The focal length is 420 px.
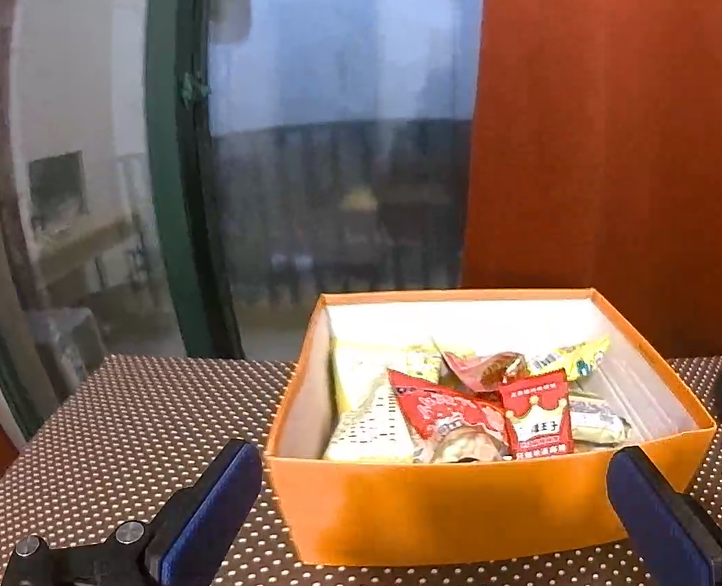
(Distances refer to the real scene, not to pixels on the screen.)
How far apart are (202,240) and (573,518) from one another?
23.68 inches

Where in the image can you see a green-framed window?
(325, 155)

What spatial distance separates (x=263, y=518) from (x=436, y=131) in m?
0.50

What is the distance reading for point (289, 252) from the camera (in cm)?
66.3

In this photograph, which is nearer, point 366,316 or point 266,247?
point 366,316

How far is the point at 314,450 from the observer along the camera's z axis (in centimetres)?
32.9

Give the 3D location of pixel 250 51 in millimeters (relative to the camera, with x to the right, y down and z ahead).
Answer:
(-174, -349, 538)

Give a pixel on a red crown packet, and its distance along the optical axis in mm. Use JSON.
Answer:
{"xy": [535, 419], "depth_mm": 313}

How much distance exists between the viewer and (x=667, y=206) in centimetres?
37.5

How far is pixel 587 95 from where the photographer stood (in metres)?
0.34

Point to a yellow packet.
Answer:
[573, 357]

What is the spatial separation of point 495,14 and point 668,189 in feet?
0.86

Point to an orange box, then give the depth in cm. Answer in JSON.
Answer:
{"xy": [469, 521], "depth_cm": 24.0}

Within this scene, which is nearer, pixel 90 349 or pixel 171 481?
pixel 171 481

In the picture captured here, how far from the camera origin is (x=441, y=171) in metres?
0.57

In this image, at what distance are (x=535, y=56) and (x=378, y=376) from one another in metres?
0.35

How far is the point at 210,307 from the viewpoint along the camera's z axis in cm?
65.9

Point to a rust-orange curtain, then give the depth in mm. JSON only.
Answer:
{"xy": [670, 120], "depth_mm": 332}

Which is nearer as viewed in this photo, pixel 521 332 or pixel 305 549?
pixel 305 549

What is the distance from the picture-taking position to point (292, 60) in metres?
0.54

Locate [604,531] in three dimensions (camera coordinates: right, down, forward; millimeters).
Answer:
(179, 182, 248)

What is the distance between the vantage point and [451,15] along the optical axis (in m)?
0.47

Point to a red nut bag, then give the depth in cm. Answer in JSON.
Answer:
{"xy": [444, 413], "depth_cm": 31.9}
